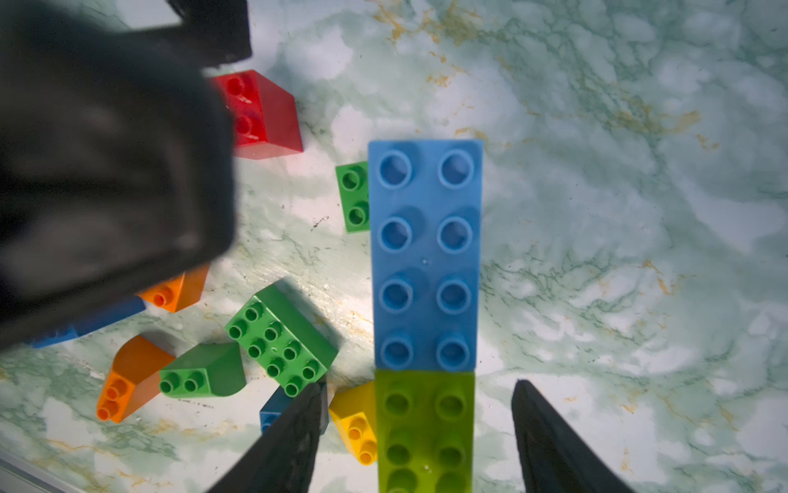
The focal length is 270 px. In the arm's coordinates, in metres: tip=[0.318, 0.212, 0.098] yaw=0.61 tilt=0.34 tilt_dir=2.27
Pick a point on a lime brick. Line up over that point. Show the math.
Lime brick: pixel (425, 401)
Spot straight below the gripper: (411, 398)
Error right in the image ≈ 0.005 m
Error up in the image ≈ 0.007 m
Image right, in the arm's axes = (cos(yaw), sin(yaw)) = (cos(0.61), sin(0.61)) = (0.820, 0.573)
Image up, in the arm's axes = (-sin(yaw), cos(yaw)) = (-0.573, 0.820)
Move = error right * image right + error up * image up = 0.005 * (0.820, 0.573) + 0.007 * (-0.573, 0.820) = (0.000, 0.009) m
Goal = tip + move = (0.318, 0.212) + (0.000, 0.009) = (0.318, 0.221) m
Length of the move = sqrt(0.000^2 + 0.009^2) = 0.009 m
Lined up before the move (within 0.02 m)? 0.009 < 0.02, so yes
